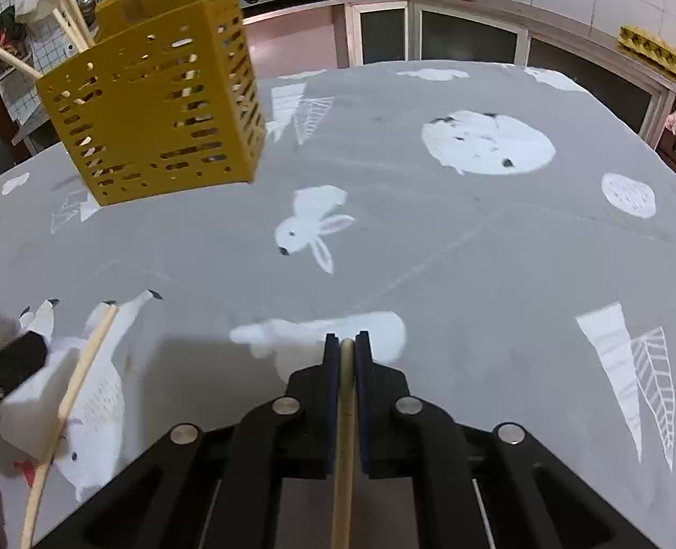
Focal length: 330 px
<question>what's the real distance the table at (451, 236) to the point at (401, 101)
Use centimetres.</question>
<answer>16.4cm</answer>
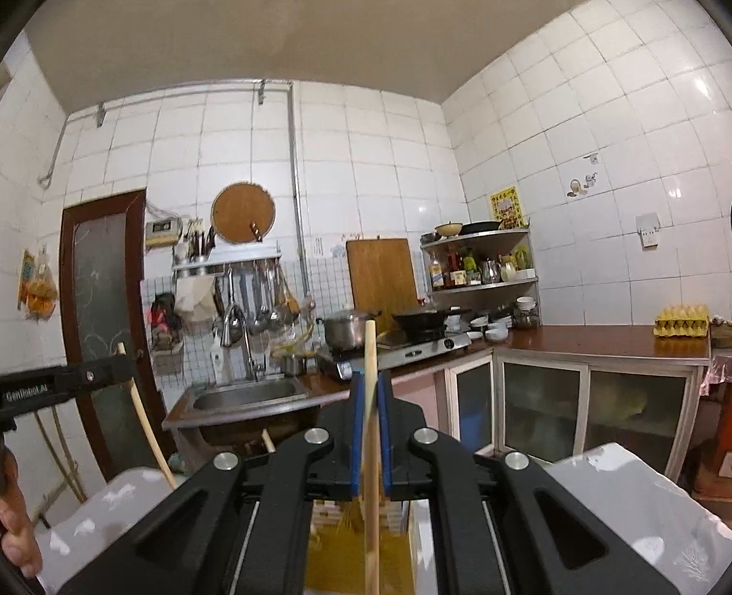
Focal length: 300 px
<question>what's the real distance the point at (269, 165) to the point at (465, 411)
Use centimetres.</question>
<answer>174.7cm</answer>
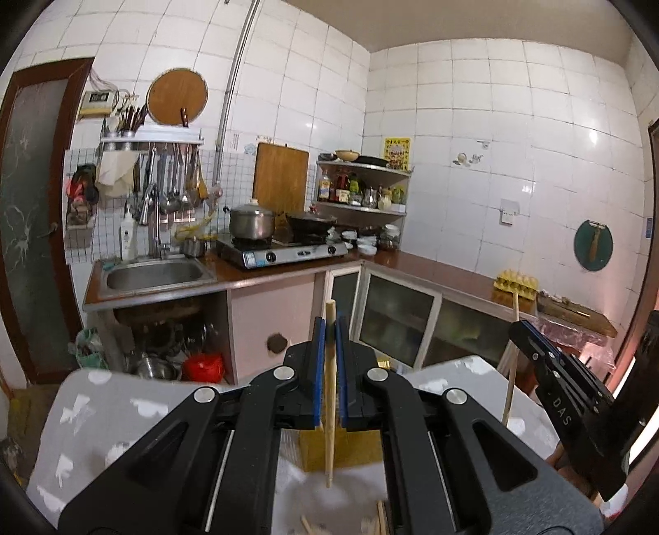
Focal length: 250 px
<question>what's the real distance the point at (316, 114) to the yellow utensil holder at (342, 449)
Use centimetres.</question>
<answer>201.8cm</answer>
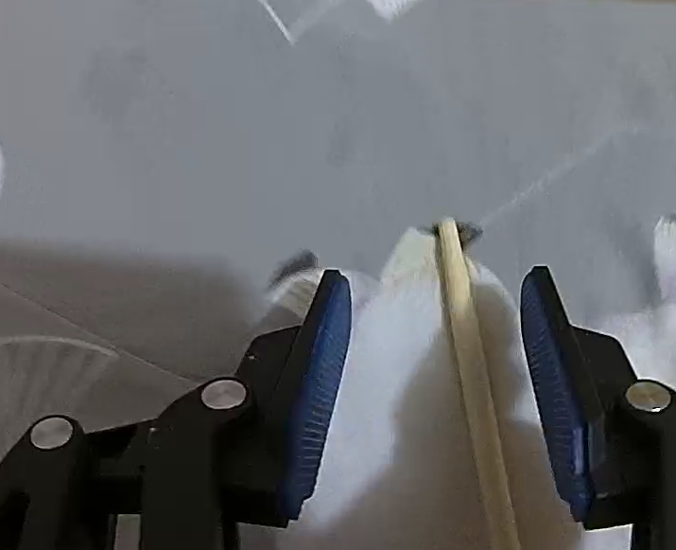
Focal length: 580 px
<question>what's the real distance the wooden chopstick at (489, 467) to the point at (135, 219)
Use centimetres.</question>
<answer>10.6cm</answer>
